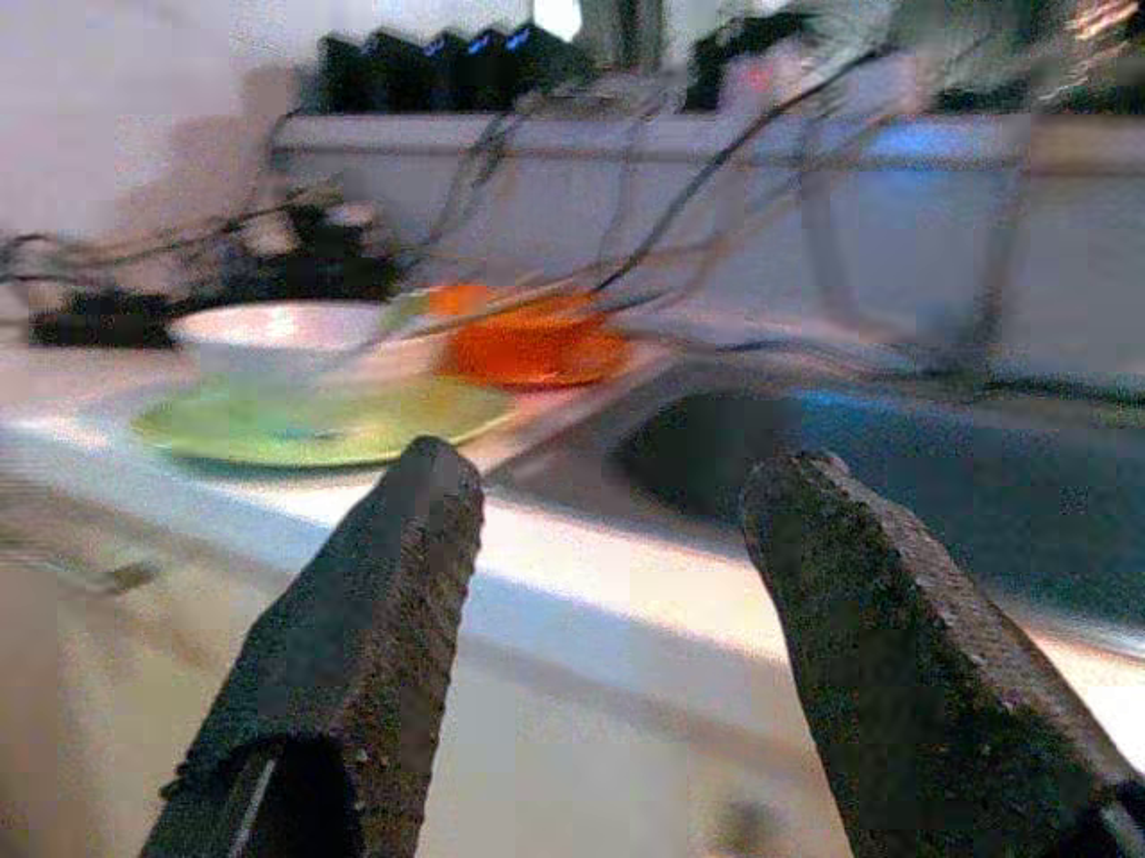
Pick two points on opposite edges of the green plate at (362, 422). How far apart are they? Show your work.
Actual span ≈ 21.6 cm
Endpoints: (133, 426), (501, 420)
Apparent span = √((501 - 133)² + (426 - 420)²) = 368 px
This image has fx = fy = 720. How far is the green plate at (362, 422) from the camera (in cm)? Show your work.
Distance = focal length · actual span / apparent span = 720 · 21.6 / 368 = 42.3 cm
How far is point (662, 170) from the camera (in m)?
0.717
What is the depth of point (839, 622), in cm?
7.9
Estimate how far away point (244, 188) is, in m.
0.915
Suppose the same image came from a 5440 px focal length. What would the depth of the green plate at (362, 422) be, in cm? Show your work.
Distance = focal length · actual span / apparent span = 5440 · 21.6 / 368 = 319.3 cm
